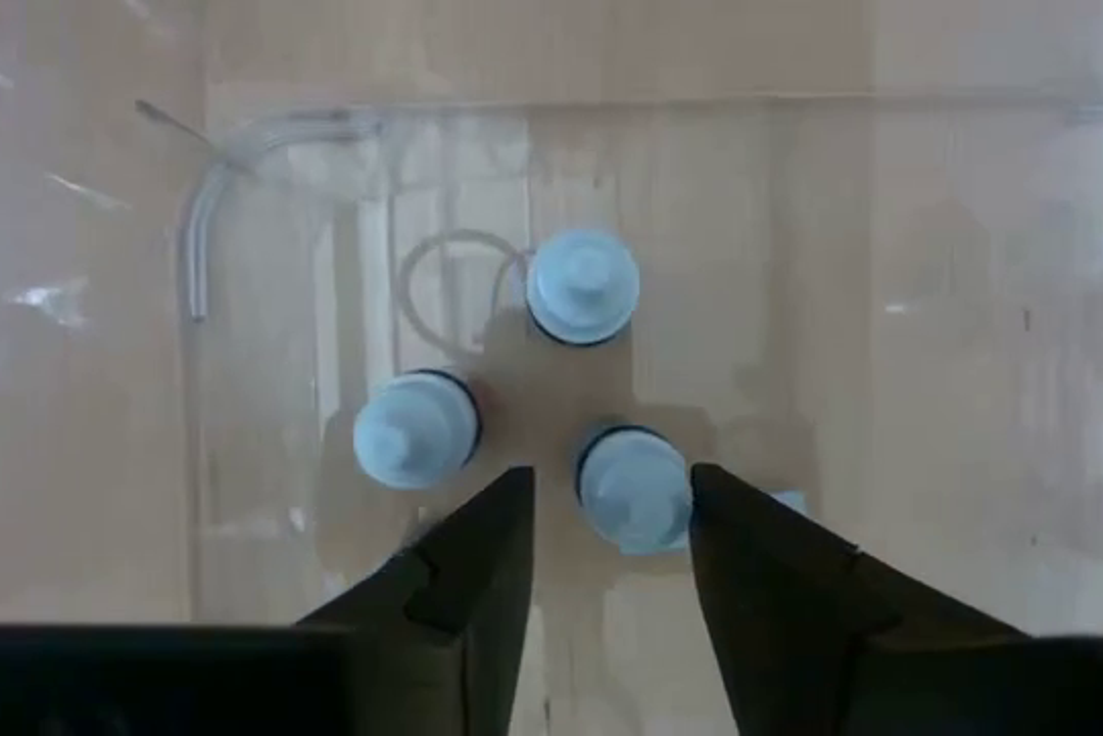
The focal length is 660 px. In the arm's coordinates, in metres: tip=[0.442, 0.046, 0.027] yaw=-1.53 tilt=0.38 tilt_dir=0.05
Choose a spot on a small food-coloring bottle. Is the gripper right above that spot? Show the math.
Small food-coloring bottle: at (634, 487)
Where the gripper would land: (616, 490)
Error right in the picture ~ 0.002 m
Error up in the picture ~ 0.002 m
Picture right, in the arm's axes = (cos(yaw), sin(yaw)) = (cos(-1.53), sin(-1.53)) = (0.041, -0.999)
Picture up, in the arm's axes = (-sin(yaw), cos(yaw)) = (0.999, 0.041)
Move = error right * picture right + error up * picture up = 0.002 * (0.041, -0.999) + 0.002 * (0.999, 0.041) = (0.002, -0.002) m
Target = tip + move = (0.442, 0.046) + (0.002, -0.002) = (0.444, 0.044) m
Length of the move = sqrt(0.002**2 + (-0.002)**2) = 0.003 m
Lined up (within 0.02 m)? 0.003 < 0.02, so yes
